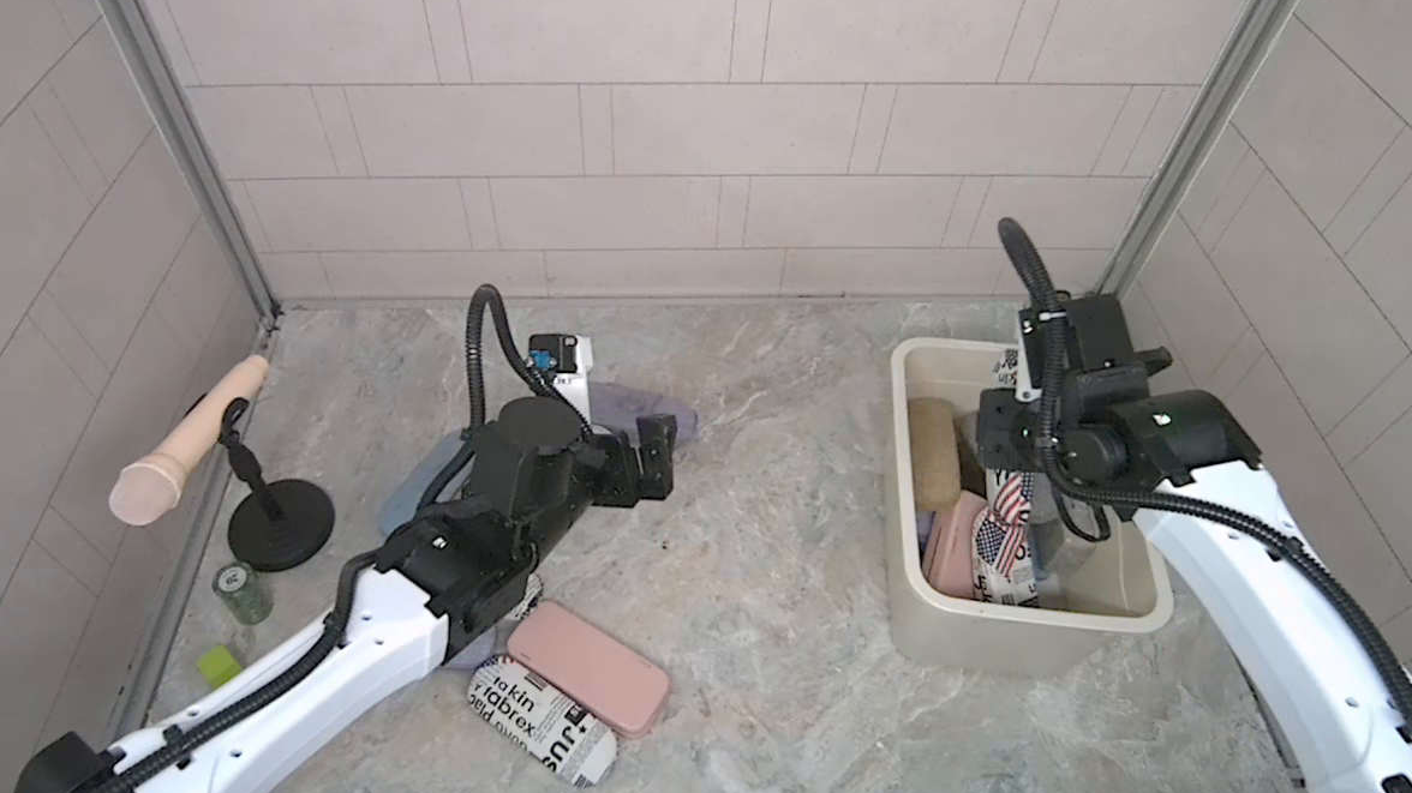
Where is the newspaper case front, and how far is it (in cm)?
(576, 748), 81.3 cm
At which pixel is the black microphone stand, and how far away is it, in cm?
(273, 529), 96.5 cm
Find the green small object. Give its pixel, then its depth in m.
(247, 596), 0.875 m
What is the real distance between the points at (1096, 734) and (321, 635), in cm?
73.9
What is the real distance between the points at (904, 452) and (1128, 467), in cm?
33.1
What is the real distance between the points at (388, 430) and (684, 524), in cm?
38.3
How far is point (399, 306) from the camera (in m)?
1.231
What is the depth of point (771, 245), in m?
1.197
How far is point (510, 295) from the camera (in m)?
1.270
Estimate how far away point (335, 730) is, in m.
0.496
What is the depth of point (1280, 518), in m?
0.487
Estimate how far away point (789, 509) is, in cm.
101.9
